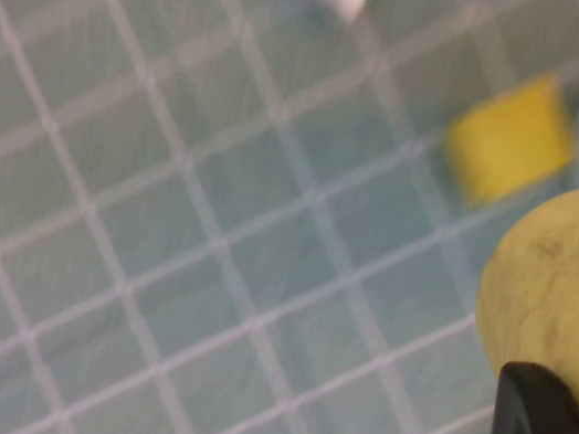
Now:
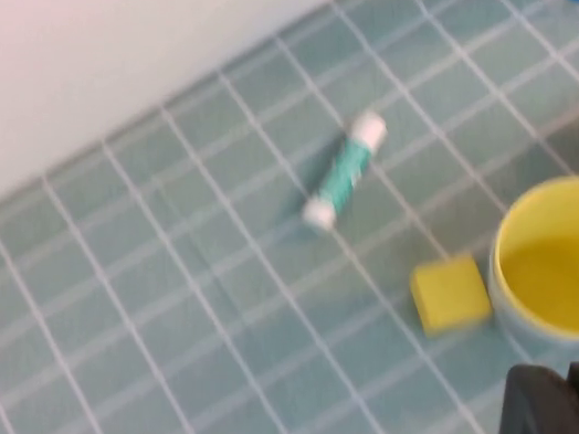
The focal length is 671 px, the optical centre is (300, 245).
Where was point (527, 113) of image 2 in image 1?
out of view
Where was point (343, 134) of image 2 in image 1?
out of view
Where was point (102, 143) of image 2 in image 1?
out of view
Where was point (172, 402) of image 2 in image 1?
[100, 239]
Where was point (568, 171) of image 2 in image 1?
out of view
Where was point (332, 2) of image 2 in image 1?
out of view
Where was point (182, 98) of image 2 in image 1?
out of view
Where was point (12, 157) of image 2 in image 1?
out of view
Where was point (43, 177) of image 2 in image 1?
out of view
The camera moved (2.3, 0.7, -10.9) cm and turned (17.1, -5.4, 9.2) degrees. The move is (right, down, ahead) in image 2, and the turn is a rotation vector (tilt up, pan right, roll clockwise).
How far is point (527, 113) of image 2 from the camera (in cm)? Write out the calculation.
Same point in image 1: out of view, so can't triangulate
Depth by eye: about 46.2 cm
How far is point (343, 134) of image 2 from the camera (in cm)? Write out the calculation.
Same point in image 1: out of view, so can't triangulate
Depth by eye: about 47.1 cm
